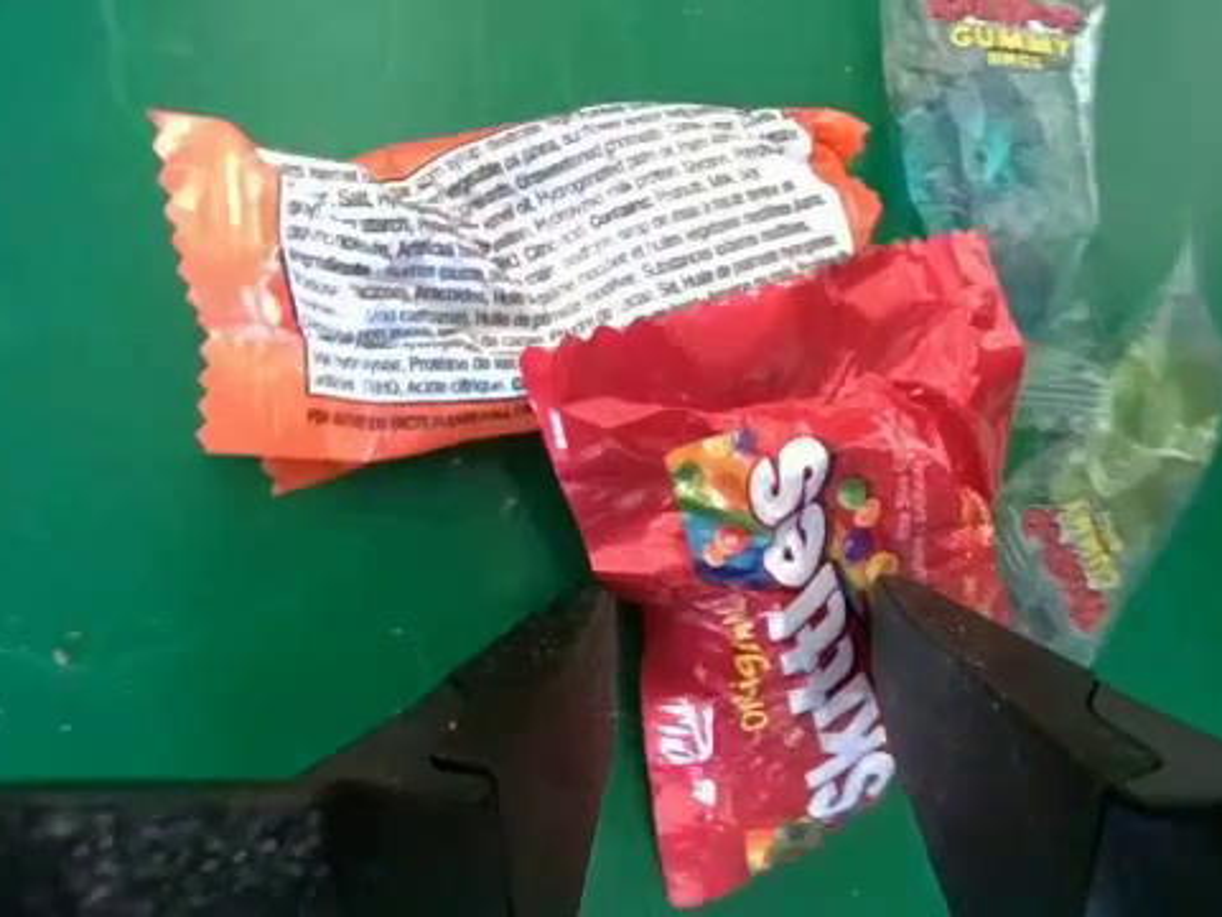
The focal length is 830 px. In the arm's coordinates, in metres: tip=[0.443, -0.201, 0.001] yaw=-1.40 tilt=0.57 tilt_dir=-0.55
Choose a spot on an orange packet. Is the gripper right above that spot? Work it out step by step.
Orange packet: at (484, 255)
Spot straight below the gripper: (745, 609)
Gap right in the image ≈ -0.038 m
Gap up in the image ≈ 0.038 m
Image right, in the arm's axes = (cos(yaw), sin(yaw)) = (cos(-1.40), sin(-1.40)) = (0.170, -0.985)
Image up, in the arm's axes = (-sin(yaw), cos(yaw)) = (0.985, 0.170)
Move = gap right × image right + gap up × image up = -0.038 × (0.170, -0.985) + 0.038 × (0.985, 0.170) = (0.031, 0.044) m
Target = tip + move = (0.443, -0.201) + (0.031, 0.044) = (0.474, -0.157) m
Distance to move = √(0.031² + 0.044²) = 0.054 m
Lined up (within 0.02 m)? 0.054 ≥ 0.02, so no
